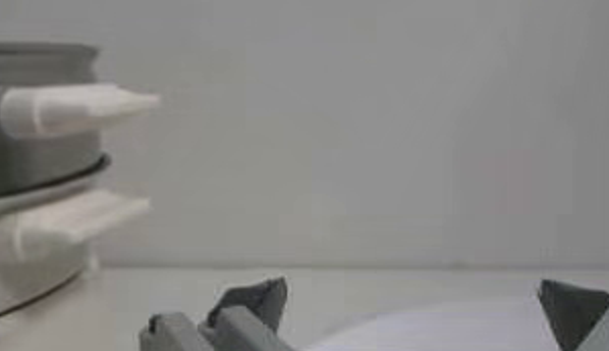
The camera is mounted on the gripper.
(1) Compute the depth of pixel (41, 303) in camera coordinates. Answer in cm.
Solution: 36.1 centimetres
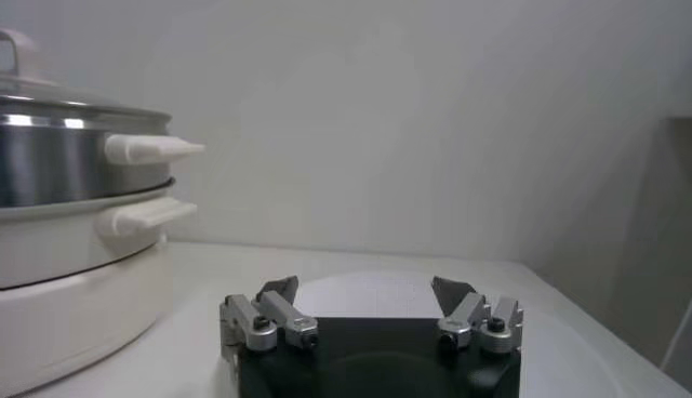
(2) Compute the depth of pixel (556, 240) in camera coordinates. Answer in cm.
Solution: 63.1 centimetres
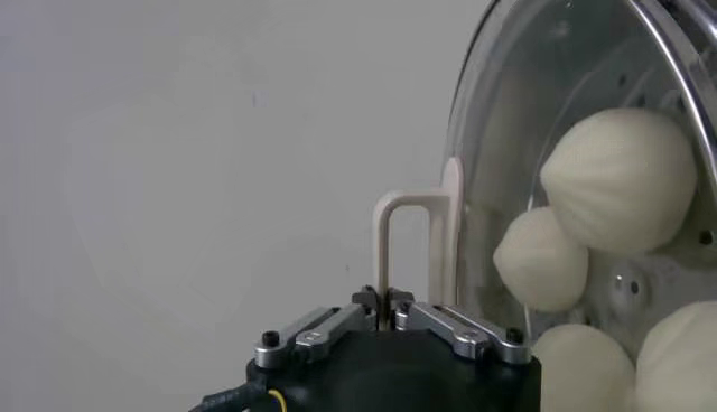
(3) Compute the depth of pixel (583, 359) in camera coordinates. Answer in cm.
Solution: 20.7 centimetres
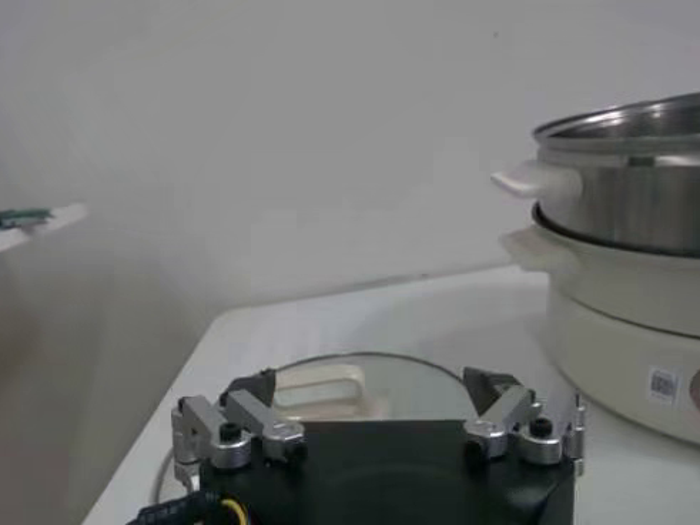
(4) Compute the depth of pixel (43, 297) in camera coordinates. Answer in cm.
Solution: 75.3 centimetres
